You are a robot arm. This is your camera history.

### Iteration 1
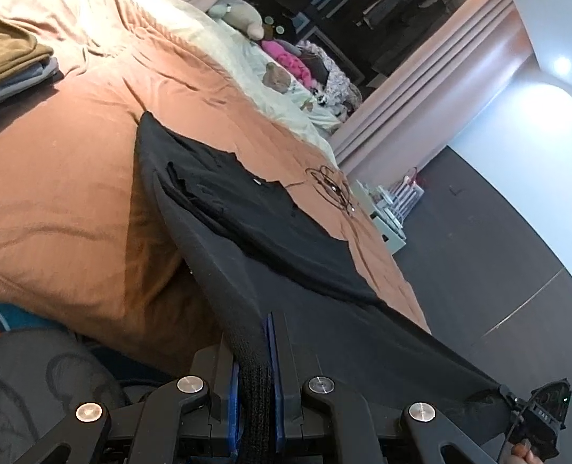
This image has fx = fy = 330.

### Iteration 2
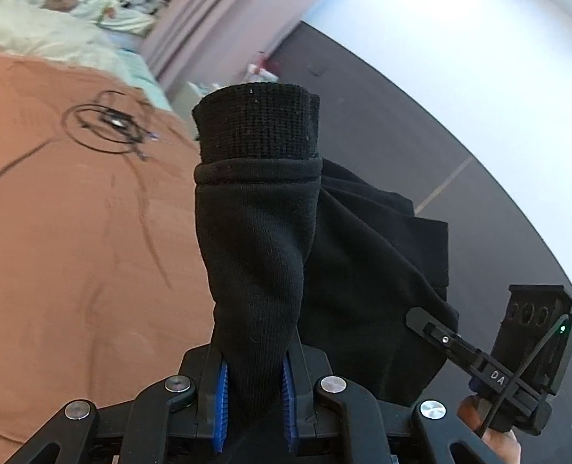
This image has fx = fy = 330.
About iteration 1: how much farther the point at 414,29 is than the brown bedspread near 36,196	1.75 m
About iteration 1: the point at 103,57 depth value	0.62 m
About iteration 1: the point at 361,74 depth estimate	2.70 m
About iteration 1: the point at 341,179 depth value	1.46 m
